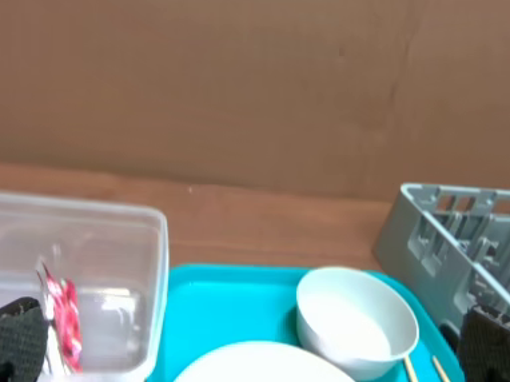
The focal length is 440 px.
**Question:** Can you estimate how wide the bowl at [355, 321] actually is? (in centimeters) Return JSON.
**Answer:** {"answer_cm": 11.7}

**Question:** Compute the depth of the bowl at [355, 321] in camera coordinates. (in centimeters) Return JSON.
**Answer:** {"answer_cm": 46.1}

